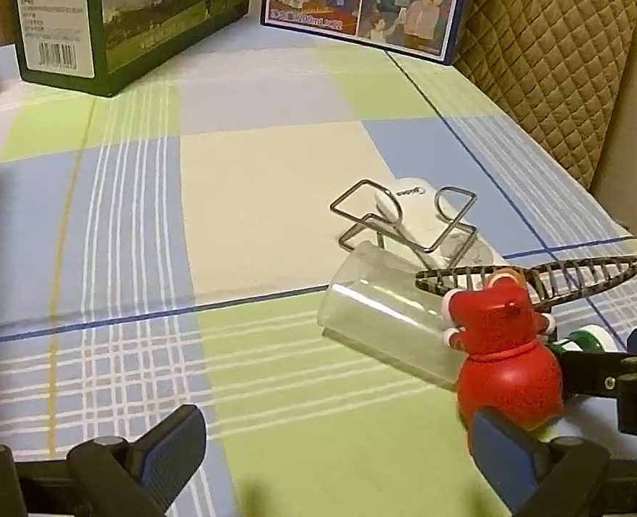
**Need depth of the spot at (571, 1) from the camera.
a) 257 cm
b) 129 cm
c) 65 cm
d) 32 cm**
c) 65 cm

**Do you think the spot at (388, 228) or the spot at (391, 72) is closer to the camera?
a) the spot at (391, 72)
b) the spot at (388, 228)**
b) the spot at (388, 228)

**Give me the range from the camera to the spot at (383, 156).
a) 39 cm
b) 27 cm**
a) 39 cm

